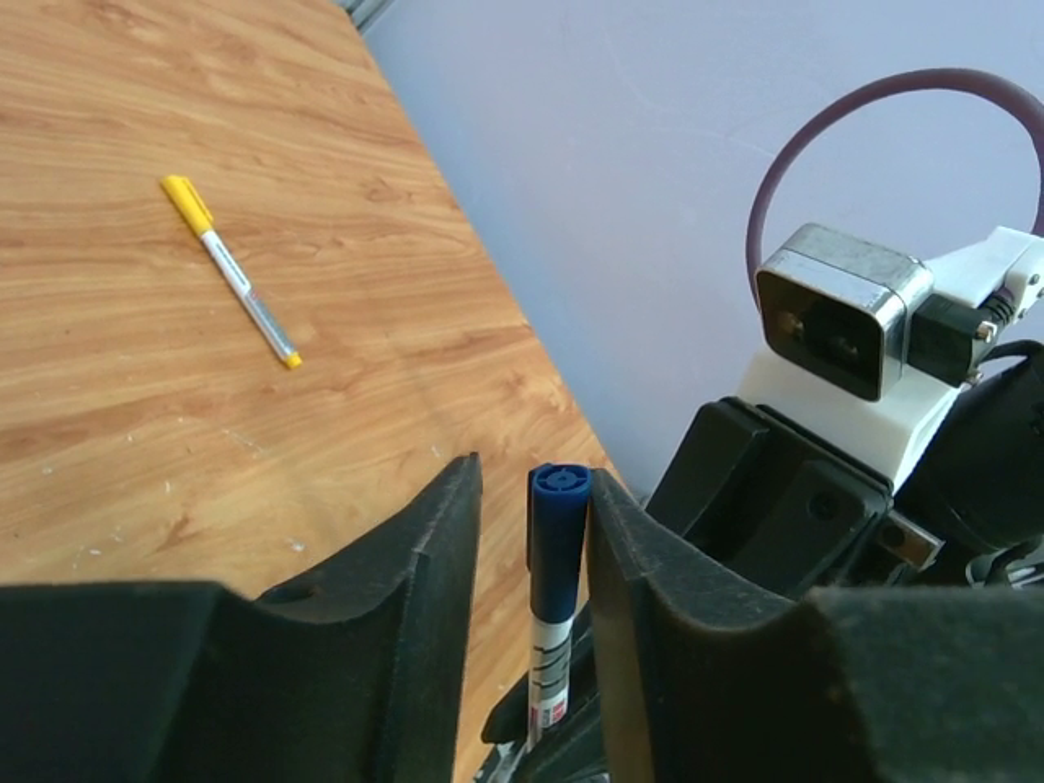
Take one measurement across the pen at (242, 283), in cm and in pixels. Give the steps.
Physical size ≈ 14.0 cm
Edges: (171, 177), (297, 365)
Size in pixels = √((297 − 171)² + (365 − 177)²) = 226 px
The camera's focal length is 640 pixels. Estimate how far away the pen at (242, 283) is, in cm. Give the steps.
Depth = focal length × physical size / size in pixels = 640 × 14.0 / 226 = 39.6 cm
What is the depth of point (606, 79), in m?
0.724
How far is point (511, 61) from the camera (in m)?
0.761
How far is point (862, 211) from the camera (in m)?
0.648
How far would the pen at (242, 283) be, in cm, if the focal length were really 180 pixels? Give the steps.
Depth = focal length × physical size / size in pixels = 180 × 14.0 / 226 = 11.2 cm
